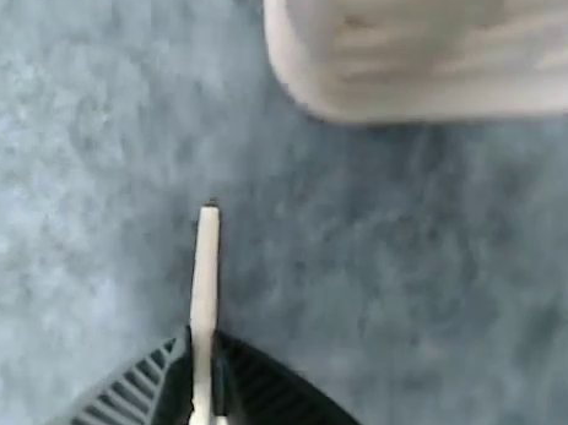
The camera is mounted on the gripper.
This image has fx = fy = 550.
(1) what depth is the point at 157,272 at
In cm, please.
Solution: Approximately 12.0 centimetres
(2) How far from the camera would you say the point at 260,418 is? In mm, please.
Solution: Approximately 92 millimetres
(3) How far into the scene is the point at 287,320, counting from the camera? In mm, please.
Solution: Approximately 120 millimetres
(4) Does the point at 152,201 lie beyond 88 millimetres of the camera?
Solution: Yes
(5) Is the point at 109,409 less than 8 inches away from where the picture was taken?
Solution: Yes
